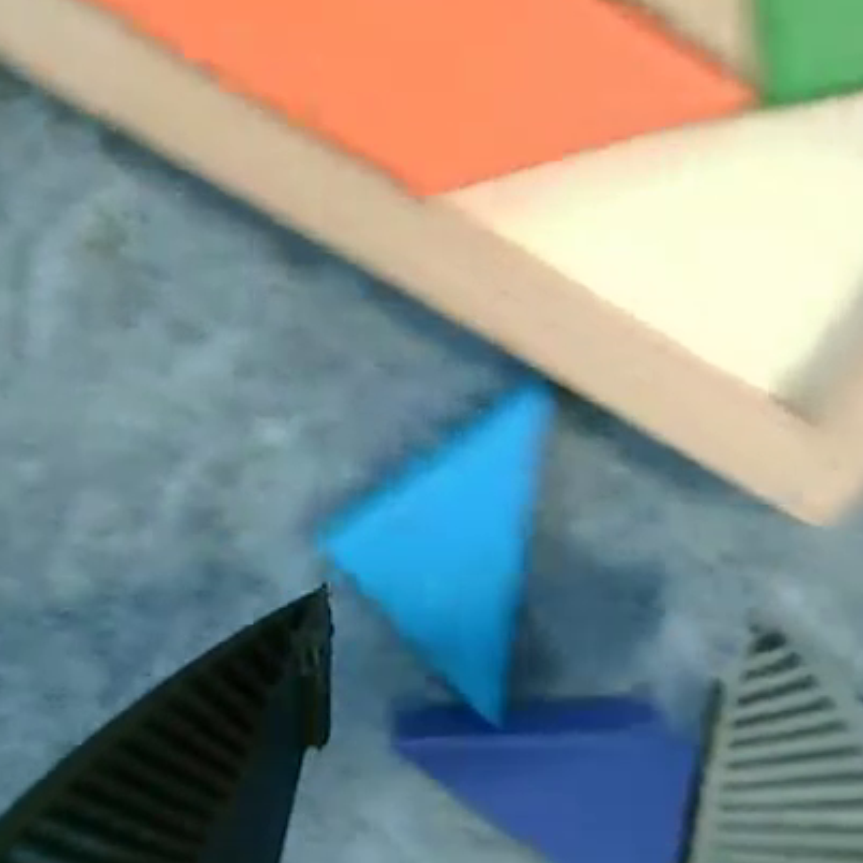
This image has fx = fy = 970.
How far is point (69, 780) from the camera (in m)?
0.092
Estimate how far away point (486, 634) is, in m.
0.131
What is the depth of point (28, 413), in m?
0.131
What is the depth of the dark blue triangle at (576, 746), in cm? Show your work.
True size ~ 2.6 cm
Endpoints: (513, 838), (611, 697)
Apparent size = sqrt((611 - 513)**2 + (838 - 697)**2) = 172 px
Distance = focal length * true size / apparent size = 970 * 2.6 / 172 = 14.7 cm
